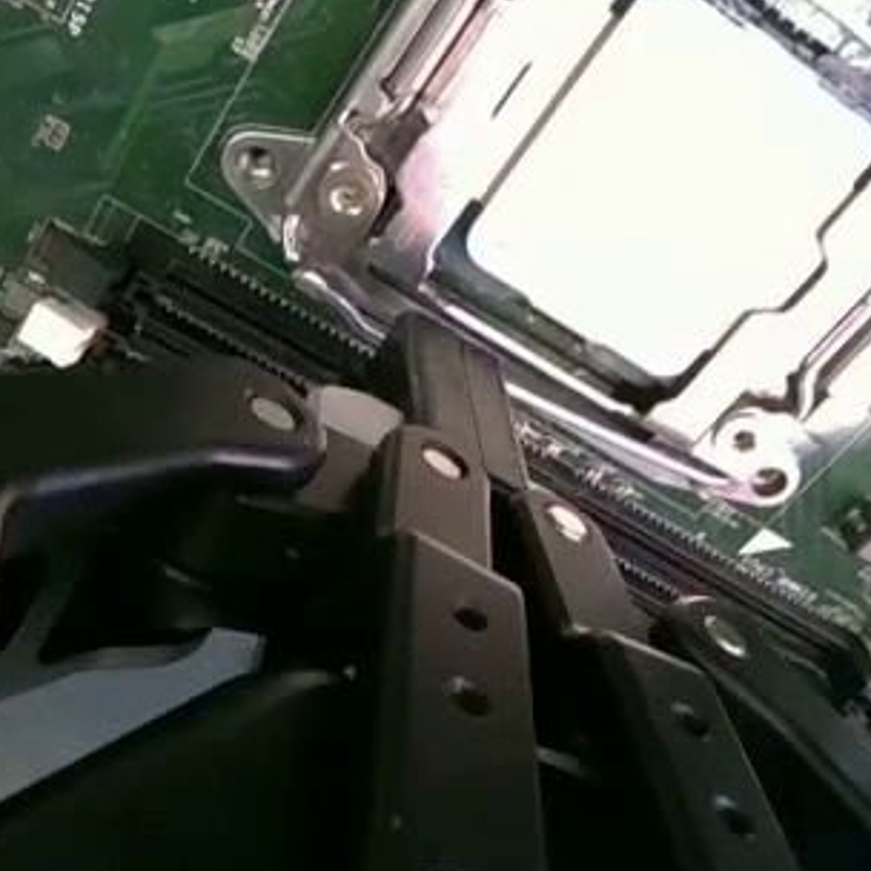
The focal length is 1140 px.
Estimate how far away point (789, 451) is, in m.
0.176
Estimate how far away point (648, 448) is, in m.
0.175
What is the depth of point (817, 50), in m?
0.141
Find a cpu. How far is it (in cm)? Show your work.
Location: (671, 179)
Endpoints: (579, 330), (784, 54)
Size in the image = √((784 - 579)² + (330 - 54)²) = 344 px
True size ≈ 4.3 cm
Depth = focal length · true size / size in the image = 1140 · 4.3 / 344 = 14.2 cm
